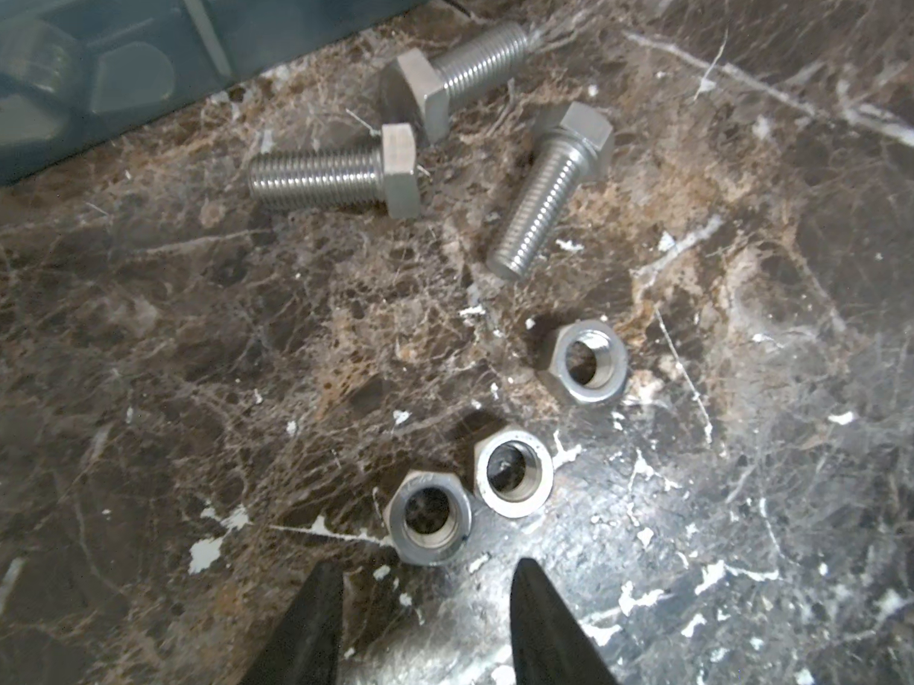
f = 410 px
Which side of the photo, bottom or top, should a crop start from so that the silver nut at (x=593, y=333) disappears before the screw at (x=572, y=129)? Bottom.
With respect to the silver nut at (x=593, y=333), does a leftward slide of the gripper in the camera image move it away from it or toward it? Away from it.
